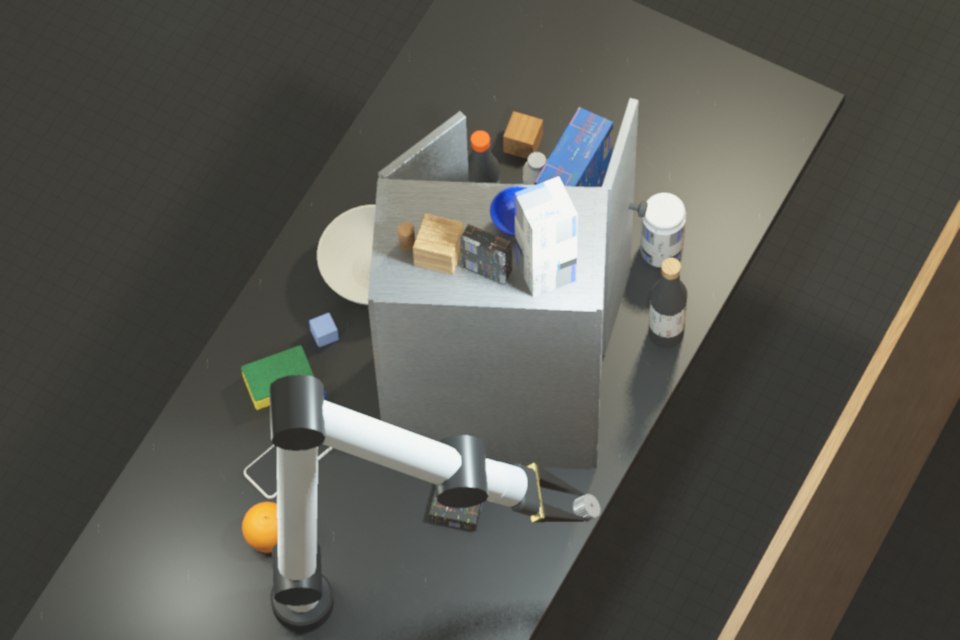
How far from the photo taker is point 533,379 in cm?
476.7

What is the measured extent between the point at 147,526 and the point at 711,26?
1921mm

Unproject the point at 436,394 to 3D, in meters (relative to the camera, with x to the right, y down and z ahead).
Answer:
(-0.068, 0.117, 4.834)

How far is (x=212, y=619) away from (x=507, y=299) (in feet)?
2.578

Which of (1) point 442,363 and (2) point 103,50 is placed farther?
(2) point 103,50

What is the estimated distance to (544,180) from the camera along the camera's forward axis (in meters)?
5.067

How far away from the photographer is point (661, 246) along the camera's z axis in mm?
5149

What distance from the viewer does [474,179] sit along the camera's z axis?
514.1 centimetres

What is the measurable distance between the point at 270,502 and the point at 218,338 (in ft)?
1.137

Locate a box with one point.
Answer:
(486, 254)

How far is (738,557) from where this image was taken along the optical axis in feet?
19.033

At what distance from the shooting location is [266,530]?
493.2 cm

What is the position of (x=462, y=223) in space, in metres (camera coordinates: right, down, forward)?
(-0.026, -0.143, 4.561)

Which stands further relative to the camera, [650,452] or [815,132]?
[650,452]

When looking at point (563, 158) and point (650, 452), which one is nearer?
point (563, 158)

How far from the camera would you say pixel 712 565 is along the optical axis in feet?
19.012

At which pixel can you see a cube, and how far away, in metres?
(323, 330), 5.136 metres

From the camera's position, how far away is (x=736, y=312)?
237.85 inches

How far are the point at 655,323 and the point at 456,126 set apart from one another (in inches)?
22.75
